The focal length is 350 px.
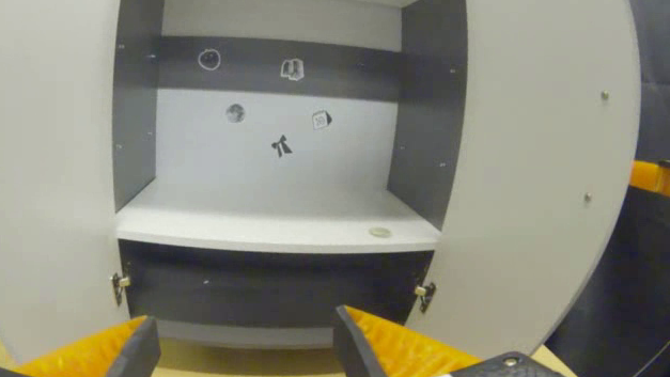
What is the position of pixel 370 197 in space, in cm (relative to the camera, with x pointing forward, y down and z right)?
(68.5, 2.0, 7.2)

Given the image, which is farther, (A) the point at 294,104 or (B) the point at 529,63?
(A) the point at 294,104

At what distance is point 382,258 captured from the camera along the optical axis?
73.2 centimetres

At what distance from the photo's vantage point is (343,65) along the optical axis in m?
0.66

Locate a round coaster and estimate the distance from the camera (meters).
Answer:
(380, 233), 0.517 meters

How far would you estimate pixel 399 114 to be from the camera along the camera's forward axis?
2.301 feet

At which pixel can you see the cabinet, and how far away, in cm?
(287, 205), 59.0 cm

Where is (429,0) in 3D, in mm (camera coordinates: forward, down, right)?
(528, -374, 199)

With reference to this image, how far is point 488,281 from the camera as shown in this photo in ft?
1.28

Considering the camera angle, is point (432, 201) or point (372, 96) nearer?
point (432, 201)

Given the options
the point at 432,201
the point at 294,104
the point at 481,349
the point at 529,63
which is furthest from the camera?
the point at 294,104

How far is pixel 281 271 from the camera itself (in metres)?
0.71

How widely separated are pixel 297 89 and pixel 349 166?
0.704 feet

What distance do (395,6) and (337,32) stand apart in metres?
0.16

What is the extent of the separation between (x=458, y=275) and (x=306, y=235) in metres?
0.23

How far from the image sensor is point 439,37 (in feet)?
1.69

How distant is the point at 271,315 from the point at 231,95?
48.6 centimetres

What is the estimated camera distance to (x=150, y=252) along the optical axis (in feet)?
2.23

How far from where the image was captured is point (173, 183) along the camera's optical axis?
62.2 centimetres
